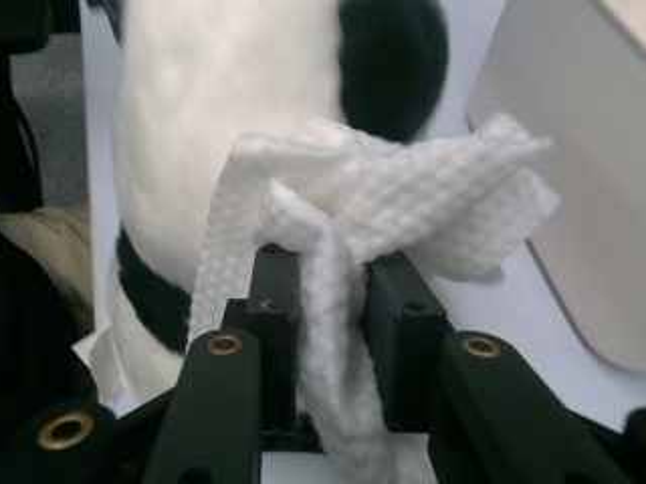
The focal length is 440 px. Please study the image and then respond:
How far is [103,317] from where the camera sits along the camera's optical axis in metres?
0.28

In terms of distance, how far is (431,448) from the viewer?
7.7cm

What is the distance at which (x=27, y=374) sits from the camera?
1.000 ft

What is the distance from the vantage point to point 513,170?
0.10 m

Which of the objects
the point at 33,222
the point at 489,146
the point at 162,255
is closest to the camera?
the point at 489,146

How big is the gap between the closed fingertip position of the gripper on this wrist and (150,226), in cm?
7.0

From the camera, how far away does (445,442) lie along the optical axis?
0.235ft

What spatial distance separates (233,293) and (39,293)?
0.32 metres

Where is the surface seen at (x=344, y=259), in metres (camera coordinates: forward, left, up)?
(0.094, -0.004, -0.004)

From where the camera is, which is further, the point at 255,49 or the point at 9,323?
the point at 9,323

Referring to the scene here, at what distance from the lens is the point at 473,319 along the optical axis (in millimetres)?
290

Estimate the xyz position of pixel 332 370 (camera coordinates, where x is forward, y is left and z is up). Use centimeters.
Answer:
(8.6, -0.2, -2.5)

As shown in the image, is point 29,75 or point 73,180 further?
point 29,75

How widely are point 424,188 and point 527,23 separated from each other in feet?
0.80

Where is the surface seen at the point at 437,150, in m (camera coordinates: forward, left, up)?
(0.093, -0.023, 0.019)

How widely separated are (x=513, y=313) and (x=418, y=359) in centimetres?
24.2

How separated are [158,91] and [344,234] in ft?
0.26

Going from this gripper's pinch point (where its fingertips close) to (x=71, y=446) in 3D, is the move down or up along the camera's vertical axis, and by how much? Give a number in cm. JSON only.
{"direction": "down", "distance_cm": 1.8}

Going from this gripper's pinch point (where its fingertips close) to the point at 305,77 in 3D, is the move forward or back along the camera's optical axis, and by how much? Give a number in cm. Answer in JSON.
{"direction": "forward", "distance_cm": 2.4}

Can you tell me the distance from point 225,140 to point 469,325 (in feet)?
0.70

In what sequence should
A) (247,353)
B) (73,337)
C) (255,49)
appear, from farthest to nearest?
(73,337), (255,49), (247,353)

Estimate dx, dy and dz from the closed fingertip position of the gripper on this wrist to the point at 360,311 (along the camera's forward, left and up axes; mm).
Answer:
(-13, -10, -9)

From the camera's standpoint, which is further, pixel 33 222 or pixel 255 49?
pixel 33 222

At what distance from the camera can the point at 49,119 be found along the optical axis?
1.27 meters

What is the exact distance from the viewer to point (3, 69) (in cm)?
40.8

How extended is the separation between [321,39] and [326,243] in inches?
3.07

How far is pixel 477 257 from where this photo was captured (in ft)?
0.37
